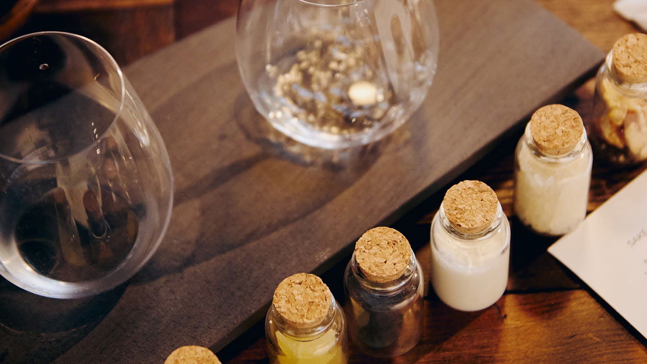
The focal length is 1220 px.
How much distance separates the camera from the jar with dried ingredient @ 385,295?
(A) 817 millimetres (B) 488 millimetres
(B) 488 millimetres
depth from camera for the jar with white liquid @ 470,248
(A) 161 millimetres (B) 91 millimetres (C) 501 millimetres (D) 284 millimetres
(C) 501 millimetres
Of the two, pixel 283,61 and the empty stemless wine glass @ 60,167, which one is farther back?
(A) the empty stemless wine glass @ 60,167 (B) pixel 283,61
(B) pixel 283,61
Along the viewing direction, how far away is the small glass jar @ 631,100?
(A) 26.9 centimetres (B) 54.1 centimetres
(B) 54.1 centimetres
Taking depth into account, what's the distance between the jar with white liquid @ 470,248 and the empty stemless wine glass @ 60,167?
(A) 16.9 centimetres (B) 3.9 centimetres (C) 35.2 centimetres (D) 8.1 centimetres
(A) 16.9 centimetres
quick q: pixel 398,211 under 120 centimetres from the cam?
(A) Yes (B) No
(A) Yes
